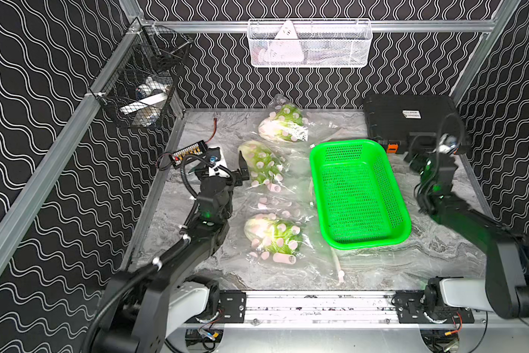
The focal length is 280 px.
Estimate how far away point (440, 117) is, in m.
1.104
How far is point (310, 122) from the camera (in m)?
1.086
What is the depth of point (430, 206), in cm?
67.3
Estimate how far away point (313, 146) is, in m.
0.976
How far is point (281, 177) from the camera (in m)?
0.920
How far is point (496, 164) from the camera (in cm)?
95.5
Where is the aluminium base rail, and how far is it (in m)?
(372, 306), 0.768 m
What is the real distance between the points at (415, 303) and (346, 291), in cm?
18.5
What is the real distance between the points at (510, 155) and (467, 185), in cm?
17.6
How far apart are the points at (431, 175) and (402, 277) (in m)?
0.327
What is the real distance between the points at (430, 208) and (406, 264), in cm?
26.3
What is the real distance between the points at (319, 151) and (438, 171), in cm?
42.5
